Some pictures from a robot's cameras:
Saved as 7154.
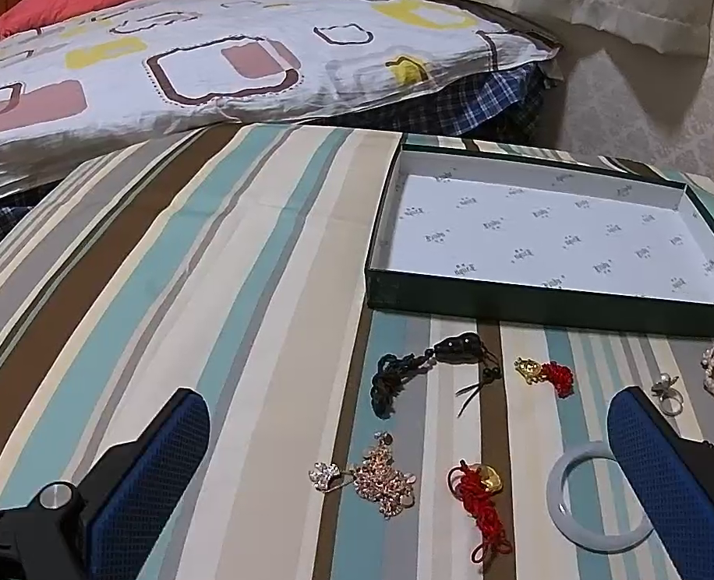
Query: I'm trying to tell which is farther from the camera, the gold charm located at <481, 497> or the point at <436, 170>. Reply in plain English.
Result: The point at <436, 170> lies farther out.
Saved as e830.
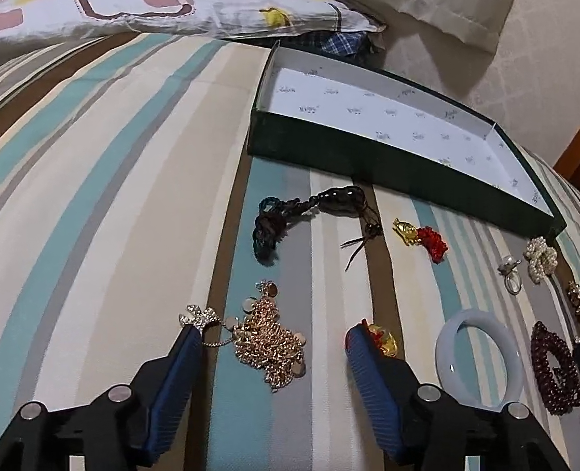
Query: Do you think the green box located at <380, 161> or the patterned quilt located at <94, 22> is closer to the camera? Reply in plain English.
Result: The green box is in front.
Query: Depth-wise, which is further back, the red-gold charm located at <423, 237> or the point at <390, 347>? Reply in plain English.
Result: The red-gold charm located at <423, 237> sits farther back.
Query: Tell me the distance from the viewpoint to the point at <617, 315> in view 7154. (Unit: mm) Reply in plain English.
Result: It's 310 millimeters away.
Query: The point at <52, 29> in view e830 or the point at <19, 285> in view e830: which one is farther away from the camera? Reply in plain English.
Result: The point at <52, 29> in view e830 lies farther out.
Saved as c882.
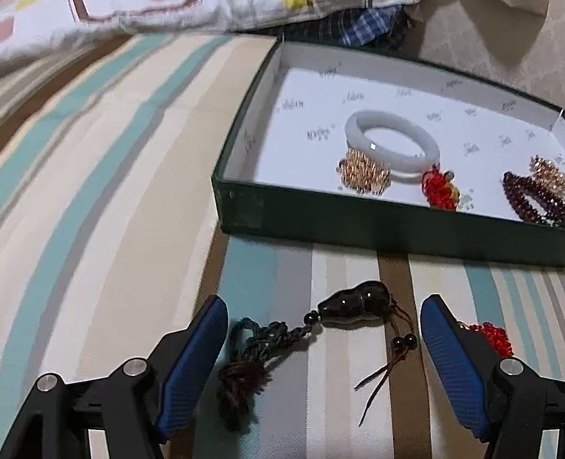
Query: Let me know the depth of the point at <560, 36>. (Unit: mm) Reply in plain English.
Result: Depth: 509 millimeters.
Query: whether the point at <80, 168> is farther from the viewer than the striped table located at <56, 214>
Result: Yes.
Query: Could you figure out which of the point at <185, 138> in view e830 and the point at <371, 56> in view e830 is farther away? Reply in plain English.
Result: Looks like the point at <371, 56> in view e830.
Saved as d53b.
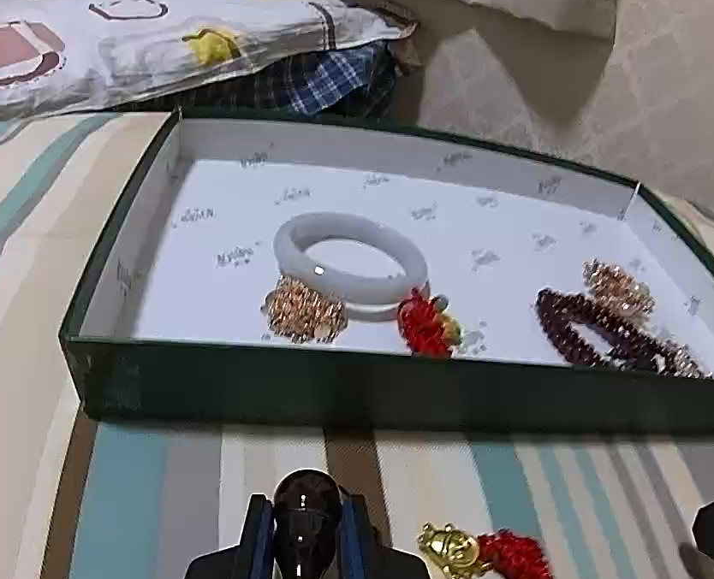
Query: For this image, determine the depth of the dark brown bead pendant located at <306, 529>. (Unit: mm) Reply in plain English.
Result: Its depth is about 104 millimeters.
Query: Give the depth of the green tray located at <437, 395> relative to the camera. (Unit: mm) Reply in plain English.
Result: The camera is 161 millimeters from the green tray located at <437, 395>.
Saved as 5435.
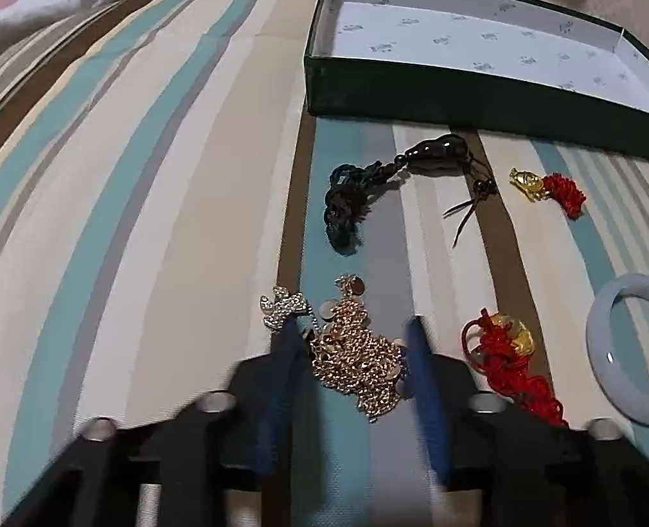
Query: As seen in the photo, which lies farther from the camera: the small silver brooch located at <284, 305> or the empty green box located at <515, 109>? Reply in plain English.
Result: Looks like the empty green box.
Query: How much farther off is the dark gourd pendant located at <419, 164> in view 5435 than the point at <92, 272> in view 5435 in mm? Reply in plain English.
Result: 33 millimeters farther.
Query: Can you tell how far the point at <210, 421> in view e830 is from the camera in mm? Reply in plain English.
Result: It's roughly 104 millimeters from the lens.
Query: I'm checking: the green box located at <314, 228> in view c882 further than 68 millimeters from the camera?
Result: Yes.
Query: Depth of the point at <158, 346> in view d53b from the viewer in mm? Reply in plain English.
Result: Depth: 137 millimeters.
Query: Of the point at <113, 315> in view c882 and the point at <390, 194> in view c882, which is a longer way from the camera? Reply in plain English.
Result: I think the point at <390, 194> in view c882.
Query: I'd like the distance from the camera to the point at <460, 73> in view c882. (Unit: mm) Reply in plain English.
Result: Somewhere near 268 millimeters.
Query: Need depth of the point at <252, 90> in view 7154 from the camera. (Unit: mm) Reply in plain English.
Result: Around 709 millimeters.
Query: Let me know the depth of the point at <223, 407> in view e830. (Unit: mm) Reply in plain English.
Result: Somewhere near 110 millimeters.
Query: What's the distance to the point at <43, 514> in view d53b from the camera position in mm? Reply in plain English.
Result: It's 120 millimeters away.
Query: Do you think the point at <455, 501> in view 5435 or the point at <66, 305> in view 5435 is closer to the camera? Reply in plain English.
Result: The point at <455, 501> in view 5435 is closer.
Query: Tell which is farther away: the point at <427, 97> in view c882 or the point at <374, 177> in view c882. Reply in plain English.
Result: The point at <427, 97> in view c882 is deeper.
